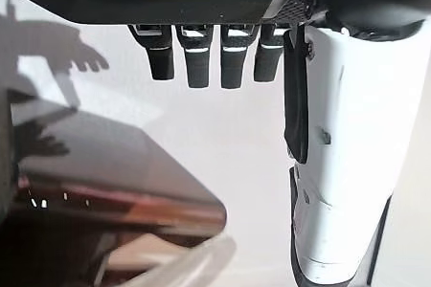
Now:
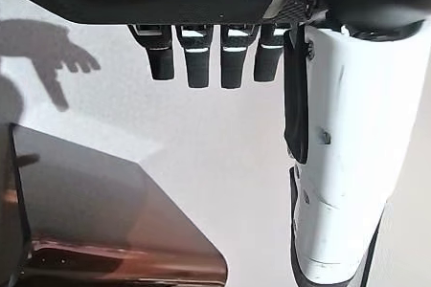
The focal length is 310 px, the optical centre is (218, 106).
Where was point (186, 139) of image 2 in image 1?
[189, 104]
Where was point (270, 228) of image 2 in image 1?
[280, 191]
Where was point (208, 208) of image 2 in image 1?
[215, 172]
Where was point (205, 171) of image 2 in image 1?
[210, 136]
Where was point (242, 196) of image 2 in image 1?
[250, 160]
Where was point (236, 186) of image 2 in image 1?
[242, 150]
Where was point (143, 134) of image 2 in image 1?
[145, 99]
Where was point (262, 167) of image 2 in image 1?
[269, 131]
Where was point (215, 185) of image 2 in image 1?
[221, 149]
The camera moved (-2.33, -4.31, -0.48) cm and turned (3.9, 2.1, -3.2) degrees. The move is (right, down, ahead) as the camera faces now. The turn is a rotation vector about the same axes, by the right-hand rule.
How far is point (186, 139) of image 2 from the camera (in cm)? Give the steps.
Match in image 1: (189, 104)
Lens distortion: small
With the camera's turn undone = (189, 104) rotated by (-3.9, -2.1, 3.2) degrees = (177, 123)
Disparity in y = 123 - 139 = -16 px
Pixels from centre = 123 - 106 = 17 px
Depth = (focal length * move down - pixels from centre * move ahead) / disparity = (310 * (-4.31) - 17 * (-0.48)) / (-16) = (-1336.1 - (-8.16)) / (-16) = -1327.94 / (-16) = 83.0 cm
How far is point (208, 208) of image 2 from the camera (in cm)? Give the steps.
Match in image 1: (215, 172)
Lens distortion: small
With the camera's turn undone = (215, 172) rotated by (-3.9, -2.1, 3.2) degrees = (199, 194)
Disparity in y = 194 - 208 = -14 px
Pixels from centre = 194 - 106 = 88 px
Depth = (focal length * move down - pixels from centre * move ahead) / disparity = (310 * (-4.31) - 88 * (-0.48)) / (-14) = (-1336.1 - (-42.24)) / (-14) = -1293.86 / (-14) = 92.4 cm
